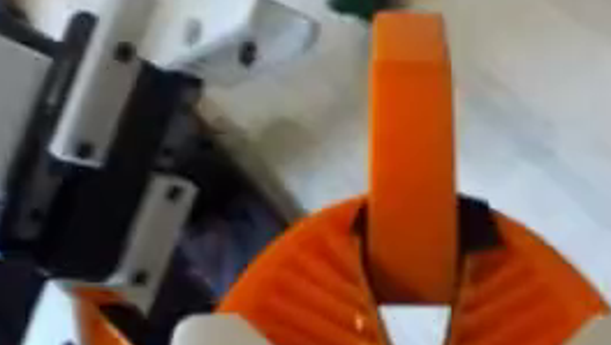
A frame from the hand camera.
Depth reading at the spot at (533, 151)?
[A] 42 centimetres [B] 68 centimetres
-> [A] 42 centimetres
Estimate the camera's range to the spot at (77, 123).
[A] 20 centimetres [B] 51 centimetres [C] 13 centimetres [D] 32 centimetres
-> [D] 32 centimetres
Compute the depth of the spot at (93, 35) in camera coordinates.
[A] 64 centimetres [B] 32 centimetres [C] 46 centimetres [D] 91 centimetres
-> [B] 32 centimetres
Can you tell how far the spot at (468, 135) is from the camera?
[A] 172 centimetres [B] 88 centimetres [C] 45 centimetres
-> [C] 45 centimetres
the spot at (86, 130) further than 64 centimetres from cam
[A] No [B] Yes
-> [A] No
